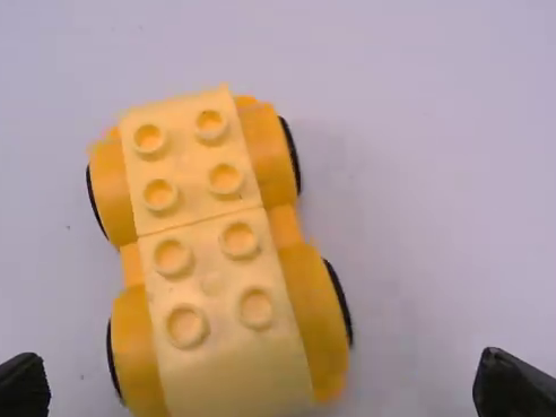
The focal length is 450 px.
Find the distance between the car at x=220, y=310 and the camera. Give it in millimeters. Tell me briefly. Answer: Roughly 97 mm from the viewpoint.
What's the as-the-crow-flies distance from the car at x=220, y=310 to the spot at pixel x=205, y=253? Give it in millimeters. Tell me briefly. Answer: Straight line: 14 mm.
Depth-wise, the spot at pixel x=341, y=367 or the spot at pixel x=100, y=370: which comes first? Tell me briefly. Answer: The spot at pixel x=341, y=367 is closest.
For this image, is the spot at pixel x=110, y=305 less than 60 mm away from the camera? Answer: No
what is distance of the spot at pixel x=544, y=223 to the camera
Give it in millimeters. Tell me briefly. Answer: Around 146 mm.
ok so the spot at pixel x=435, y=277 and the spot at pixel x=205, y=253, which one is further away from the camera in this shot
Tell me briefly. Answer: It's the spot at pixel x=435, y=277.
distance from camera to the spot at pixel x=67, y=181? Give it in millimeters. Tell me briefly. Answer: Around 153 mm.
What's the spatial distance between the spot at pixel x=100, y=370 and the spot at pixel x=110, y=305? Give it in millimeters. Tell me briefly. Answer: Roughly 19 mm in a straight line.
